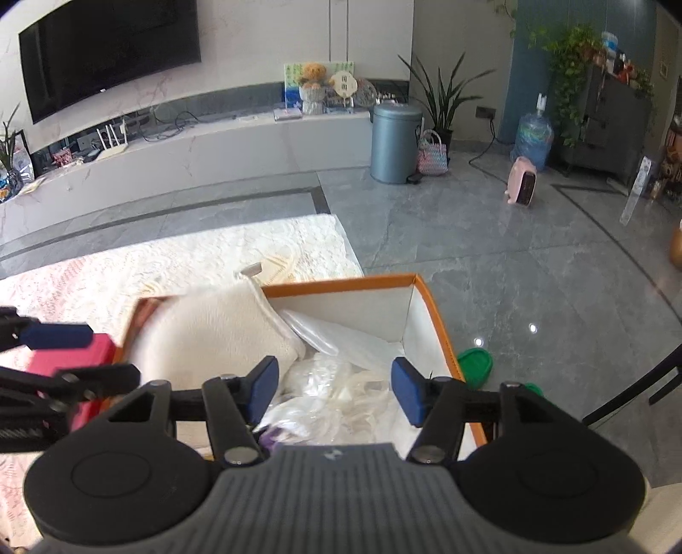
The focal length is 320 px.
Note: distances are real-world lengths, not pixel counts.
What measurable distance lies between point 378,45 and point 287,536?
6.594ft

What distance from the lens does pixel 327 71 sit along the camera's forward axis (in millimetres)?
1490

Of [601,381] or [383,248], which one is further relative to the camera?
[383,248]

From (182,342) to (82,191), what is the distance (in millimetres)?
1885

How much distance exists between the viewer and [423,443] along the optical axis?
0.201 ft

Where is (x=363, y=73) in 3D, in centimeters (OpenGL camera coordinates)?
(15.5, 125.2, -155.0)

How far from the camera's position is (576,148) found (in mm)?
1731

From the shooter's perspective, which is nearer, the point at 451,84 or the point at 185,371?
the point at 185,371

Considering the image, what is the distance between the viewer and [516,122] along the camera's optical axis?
6.082ft

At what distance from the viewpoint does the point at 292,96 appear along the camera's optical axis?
1558 millimetres

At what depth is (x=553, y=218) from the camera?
56.23 inches

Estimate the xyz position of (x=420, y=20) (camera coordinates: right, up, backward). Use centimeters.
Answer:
(49.3, 157.2, -133.0)

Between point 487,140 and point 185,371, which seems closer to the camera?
point 185,371

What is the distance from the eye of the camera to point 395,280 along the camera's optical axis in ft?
1.04

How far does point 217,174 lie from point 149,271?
1275 millimetres

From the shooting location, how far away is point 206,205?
1465mm

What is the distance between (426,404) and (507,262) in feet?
4.17
